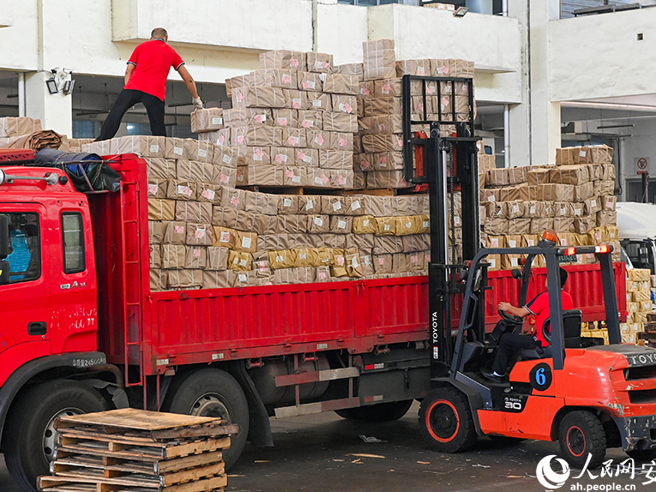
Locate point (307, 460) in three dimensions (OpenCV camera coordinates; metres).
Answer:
(-0.21, 2.18, 10.22)

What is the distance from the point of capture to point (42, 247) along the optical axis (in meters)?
8.09

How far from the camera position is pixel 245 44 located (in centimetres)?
1885

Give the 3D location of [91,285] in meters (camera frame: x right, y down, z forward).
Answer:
(-1.99, 0.33, 8.45)

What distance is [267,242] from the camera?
388 inches

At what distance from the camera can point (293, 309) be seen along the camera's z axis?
9.80 metres

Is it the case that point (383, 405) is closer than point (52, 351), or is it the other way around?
point (52, 351)

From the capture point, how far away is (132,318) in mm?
8663

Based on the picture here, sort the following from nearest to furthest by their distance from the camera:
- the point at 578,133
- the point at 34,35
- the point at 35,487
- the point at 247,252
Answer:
1. the point at 35,487
2. the point at 247,252
3. the point at 34,35
4. the point at 578,133

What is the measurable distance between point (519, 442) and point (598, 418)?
1.63 meters

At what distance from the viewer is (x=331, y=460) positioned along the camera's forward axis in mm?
10192

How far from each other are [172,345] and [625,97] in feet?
59.8

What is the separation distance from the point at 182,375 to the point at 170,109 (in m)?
16.9

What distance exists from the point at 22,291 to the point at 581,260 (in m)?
7.19

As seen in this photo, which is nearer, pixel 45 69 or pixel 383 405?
pixel 383 405

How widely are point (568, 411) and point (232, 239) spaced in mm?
3528

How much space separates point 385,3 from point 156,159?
1529cm

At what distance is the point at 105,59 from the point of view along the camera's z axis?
17.6m

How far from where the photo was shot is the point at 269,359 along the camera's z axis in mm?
9879

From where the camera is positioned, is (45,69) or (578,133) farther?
(578,133)

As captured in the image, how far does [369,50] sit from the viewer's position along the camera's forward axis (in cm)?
1153

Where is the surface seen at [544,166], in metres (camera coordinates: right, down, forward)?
(3.02, -1.11, 14.15)

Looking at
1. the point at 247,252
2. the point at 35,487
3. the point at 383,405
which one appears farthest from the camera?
the point at 383,405
